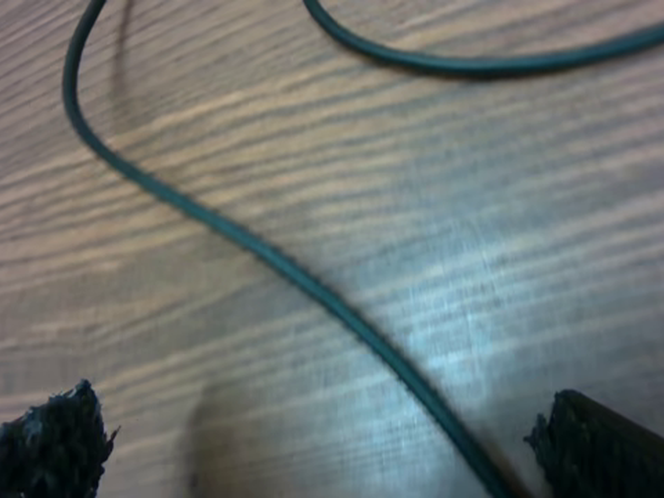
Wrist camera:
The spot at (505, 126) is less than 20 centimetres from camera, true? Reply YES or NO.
YES
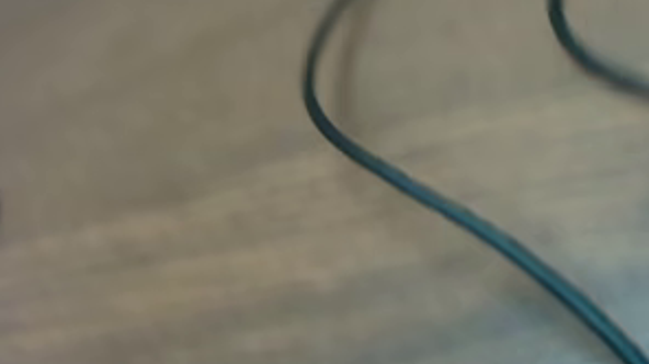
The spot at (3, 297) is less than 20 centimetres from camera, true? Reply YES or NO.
NO
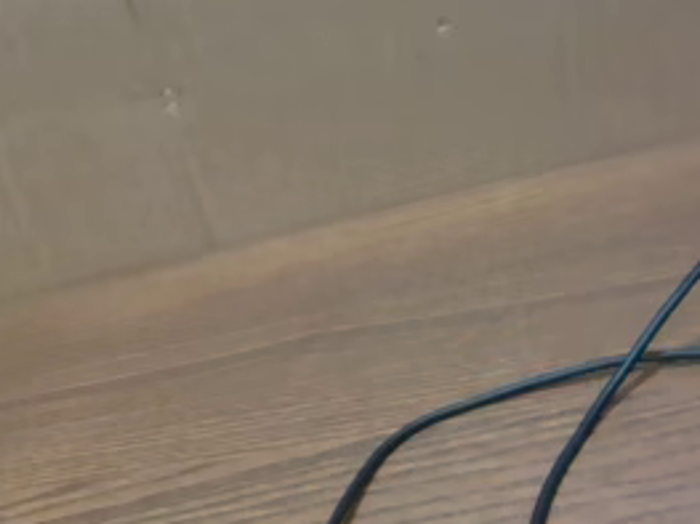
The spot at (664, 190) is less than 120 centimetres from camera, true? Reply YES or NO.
YES
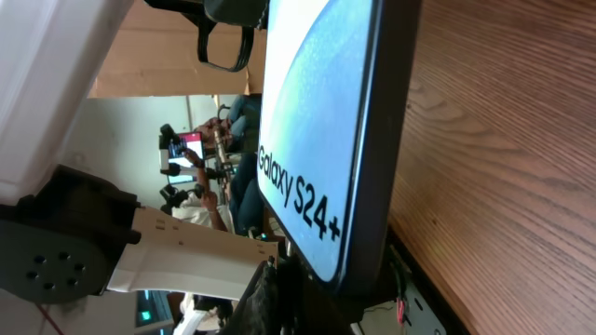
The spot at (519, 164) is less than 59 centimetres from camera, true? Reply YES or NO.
YES
